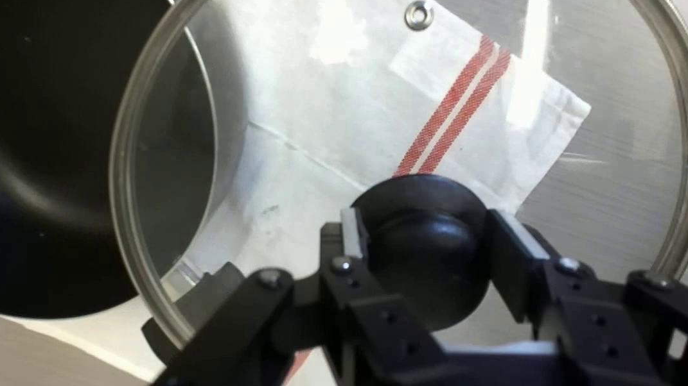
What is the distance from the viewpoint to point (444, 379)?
8.0 cm

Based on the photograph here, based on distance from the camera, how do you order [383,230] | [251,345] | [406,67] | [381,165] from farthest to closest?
[381,165], [406,67], [383,230], [251,345]

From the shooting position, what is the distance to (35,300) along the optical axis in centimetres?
32.5

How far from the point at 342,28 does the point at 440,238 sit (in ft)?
0.706

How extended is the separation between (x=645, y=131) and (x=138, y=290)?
1.118 ft

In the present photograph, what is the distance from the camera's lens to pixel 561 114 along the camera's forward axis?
0.329m

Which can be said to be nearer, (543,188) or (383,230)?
(383,230)

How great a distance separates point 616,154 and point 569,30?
3.80 inches

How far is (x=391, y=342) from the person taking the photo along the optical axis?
92 millimetres

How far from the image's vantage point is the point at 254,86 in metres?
0.338

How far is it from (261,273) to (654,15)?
0.598ft

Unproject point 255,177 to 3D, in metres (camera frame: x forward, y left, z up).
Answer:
(0.363, 0.068, 0.012)

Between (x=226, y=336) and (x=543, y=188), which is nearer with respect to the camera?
(x=226, y=336)

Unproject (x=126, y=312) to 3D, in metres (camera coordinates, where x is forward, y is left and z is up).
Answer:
(0.423, 0.196, -0.108)

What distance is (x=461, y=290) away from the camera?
15.4 centimetres

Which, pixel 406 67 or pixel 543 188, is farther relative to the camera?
pixel 543 188

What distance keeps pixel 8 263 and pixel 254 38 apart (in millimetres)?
244

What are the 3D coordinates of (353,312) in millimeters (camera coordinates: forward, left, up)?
(101, -2, -26)

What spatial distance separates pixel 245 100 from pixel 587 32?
0.236 m

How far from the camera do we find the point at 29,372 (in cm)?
46.0

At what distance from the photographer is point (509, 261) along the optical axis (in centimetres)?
14.6

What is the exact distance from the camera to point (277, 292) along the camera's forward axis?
11.3cm

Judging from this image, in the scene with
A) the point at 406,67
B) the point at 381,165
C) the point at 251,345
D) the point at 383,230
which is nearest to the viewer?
the point at 251,345
